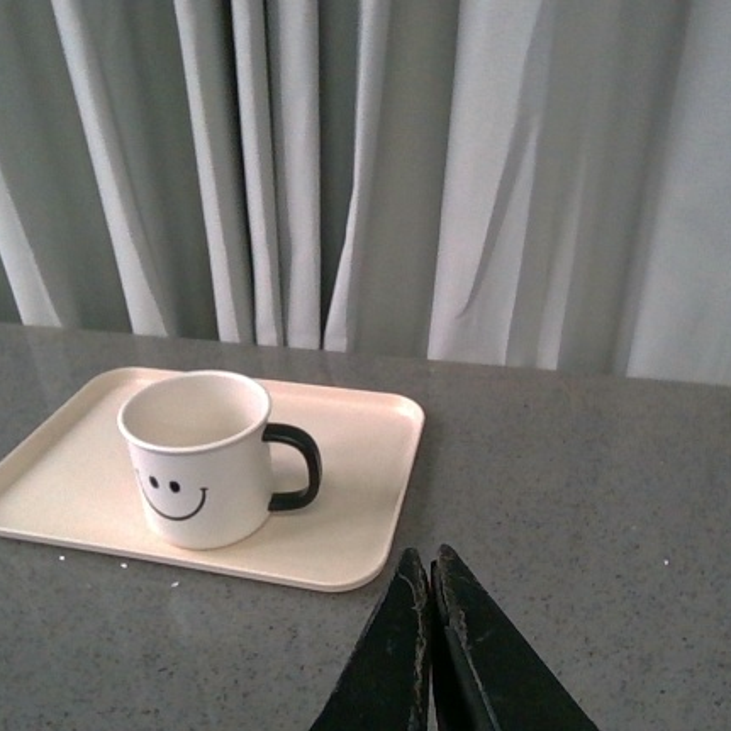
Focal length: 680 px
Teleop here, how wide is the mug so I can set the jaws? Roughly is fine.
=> Around 105 mm
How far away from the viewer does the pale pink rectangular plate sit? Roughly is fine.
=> Around 498 mm
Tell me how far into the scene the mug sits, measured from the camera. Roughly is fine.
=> Around 398 mm
